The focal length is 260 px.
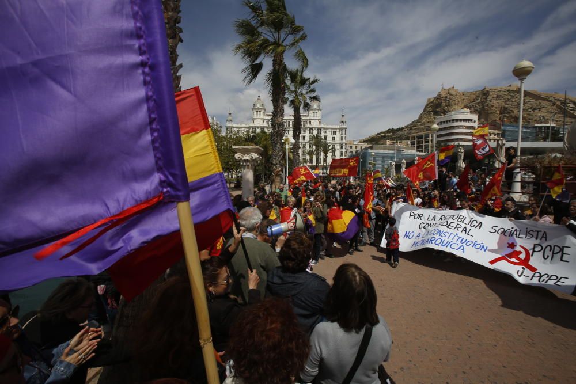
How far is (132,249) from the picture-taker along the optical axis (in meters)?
1.28

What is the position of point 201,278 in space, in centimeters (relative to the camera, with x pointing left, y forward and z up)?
(39, 117, -39)

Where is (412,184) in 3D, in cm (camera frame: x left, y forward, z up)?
(-459, 962, 28)

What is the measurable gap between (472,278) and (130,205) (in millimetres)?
6818

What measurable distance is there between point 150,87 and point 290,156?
1646 inches

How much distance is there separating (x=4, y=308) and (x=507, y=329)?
18.8ft

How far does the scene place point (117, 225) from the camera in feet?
4.09

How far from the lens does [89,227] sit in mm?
1136

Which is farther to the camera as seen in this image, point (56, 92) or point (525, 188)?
point (525, 188)

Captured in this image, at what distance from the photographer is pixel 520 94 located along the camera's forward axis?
9328mm

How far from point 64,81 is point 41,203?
1.65 feet

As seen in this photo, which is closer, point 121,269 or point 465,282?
point 121,269

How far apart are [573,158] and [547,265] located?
6.23 m

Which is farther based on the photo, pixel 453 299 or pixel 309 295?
pixel 453 299

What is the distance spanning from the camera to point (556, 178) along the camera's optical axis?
561 cm

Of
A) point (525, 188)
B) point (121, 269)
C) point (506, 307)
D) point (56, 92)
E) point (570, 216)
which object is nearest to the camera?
point (56, 92)

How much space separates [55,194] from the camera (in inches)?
42.9

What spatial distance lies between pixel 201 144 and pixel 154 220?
110cm

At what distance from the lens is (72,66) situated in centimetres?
105

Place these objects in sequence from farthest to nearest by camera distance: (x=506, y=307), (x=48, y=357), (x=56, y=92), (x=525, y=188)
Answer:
(x=525, y=188), (x=506, y=307), (x=48, y=357), (x=56, y=92)

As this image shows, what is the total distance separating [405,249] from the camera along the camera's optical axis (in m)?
6.83

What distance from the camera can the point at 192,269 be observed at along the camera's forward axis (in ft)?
3.70

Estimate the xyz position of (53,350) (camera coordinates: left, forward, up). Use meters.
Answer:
(1.51, 1.68, -1.02)
